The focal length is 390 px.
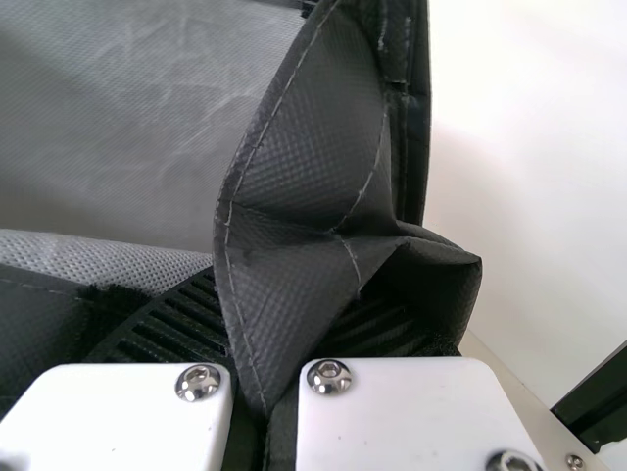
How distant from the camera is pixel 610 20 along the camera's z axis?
7.54 inches

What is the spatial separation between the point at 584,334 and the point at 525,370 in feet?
0.262

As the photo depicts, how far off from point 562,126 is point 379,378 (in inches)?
9.21

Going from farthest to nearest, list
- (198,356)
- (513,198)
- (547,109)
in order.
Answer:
(513,198) > (547,109) > (198,356)

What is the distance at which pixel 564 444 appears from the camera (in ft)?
1.012

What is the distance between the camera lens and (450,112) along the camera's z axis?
0.990 feet

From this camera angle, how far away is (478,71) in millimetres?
266

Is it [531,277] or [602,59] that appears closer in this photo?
[602,59]

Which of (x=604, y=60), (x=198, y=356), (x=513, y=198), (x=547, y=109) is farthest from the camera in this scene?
(x=513, y=198)

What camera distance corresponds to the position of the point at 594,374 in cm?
27.5

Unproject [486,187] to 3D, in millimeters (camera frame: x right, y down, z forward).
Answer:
(134, -37, 298)

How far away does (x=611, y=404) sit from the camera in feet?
0.894

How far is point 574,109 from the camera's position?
221 mm

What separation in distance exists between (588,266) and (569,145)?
8.1 centimetres

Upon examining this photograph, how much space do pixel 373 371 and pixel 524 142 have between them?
9.67 inches

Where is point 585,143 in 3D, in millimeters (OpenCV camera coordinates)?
(159, -53, 223)

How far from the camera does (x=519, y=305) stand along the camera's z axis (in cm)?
31.4

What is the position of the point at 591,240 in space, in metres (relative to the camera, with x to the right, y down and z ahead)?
(0.176, 0.004, 0.242)

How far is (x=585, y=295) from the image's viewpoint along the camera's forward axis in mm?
259

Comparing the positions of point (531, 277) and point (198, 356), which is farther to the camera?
point (531, 277)

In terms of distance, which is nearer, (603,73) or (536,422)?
(603,73)

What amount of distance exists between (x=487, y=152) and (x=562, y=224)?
7.2cm
